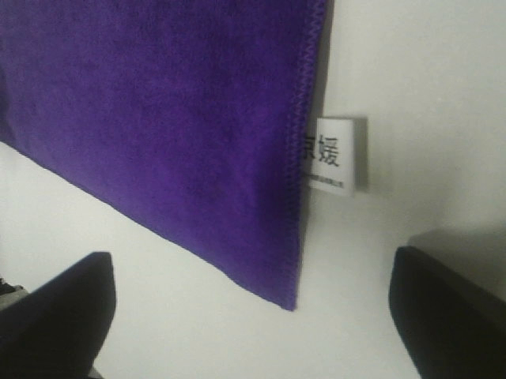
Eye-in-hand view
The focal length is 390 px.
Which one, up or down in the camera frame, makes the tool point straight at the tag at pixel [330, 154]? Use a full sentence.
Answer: In my own camera frame, to point at the tag at pixel [330, 154] I have to go up.
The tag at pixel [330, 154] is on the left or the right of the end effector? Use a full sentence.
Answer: For alignment with the tag at pixel [330, 154], the direction of travel is right.
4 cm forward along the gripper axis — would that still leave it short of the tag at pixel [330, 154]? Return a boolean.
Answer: false
